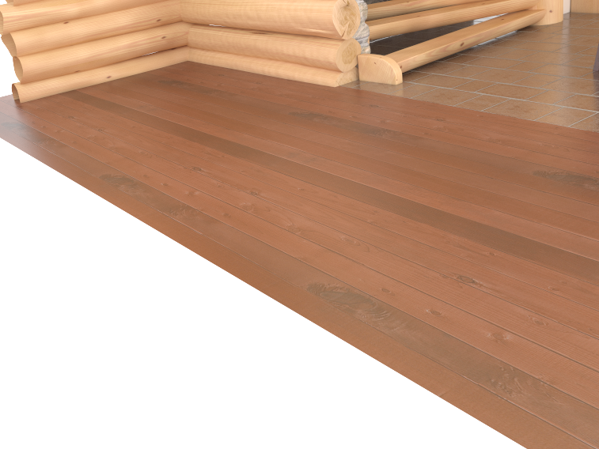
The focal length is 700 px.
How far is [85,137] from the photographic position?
264 inches

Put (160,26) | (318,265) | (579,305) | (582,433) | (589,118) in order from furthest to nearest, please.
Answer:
(160,26) > (589,118) > (318,265) > (579,305) > (582,433)

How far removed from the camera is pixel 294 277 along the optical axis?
3757 mm

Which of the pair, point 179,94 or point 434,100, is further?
point 179,94

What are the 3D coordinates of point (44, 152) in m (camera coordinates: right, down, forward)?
(-2.35, -0.67, 6.40)

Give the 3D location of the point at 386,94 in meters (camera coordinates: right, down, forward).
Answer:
(0.85, -1.27, 6.84)

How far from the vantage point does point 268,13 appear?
7792 mm

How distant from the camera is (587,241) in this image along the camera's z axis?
12.3 ft

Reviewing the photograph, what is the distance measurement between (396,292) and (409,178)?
150 centimetres

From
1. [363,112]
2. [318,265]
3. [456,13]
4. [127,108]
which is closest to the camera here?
[318,265]

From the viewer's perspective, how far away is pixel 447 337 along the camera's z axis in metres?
3.12

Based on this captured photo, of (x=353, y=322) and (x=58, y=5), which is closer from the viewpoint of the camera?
(x=353, y=322)

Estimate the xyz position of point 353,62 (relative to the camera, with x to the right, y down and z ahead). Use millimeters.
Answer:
(565, -1708, 7349)

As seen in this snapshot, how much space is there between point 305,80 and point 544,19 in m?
3.45

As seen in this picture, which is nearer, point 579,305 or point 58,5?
point 579,305

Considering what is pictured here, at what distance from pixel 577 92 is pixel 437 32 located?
3449 mm

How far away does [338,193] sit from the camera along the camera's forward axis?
4.74 metres

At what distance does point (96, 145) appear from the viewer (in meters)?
6.39

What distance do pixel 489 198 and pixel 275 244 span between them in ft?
4.52

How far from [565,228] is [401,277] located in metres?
1.02

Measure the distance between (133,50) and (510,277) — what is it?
270 inches

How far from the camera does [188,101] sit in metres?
7.49

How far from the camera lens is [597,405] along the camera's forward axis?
2.63 m
